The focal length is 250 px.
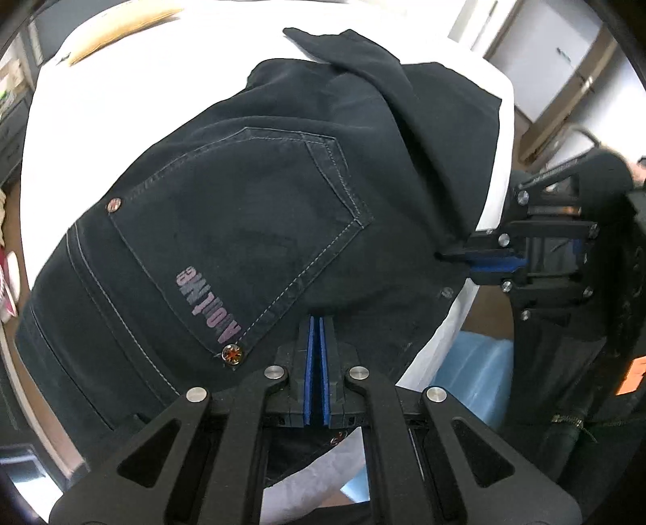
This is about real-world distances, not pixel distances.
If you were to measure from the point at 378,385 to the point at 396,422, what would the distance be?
2.0 cm

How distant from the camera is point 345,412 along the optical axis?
0.221 ft

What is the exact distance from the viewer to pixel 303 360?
0.319 feet

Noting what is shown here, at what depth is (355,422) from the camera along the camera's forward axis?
0.07 meters

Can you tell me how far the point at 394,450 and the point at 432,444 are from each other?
0.02 m

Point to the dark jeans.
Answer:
[250, 209]

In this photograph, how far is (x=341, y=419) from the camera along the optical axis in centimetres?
6.7

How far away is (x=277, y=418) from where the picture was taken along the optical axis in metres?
0.07

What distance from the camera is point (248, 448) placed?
0.05 m

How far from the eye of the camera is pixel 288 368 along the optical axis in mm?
93

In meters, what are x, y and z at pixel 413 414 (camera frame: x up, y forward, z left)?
(-0.050, 0.066, -0.032)

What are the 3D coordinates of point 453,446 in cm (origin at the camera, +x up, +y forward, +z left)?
(-4.7, 4.4, -3.6)

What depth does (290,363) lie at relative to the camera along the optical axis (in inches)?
3.82

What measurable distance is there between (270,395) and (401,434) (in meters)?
0.05
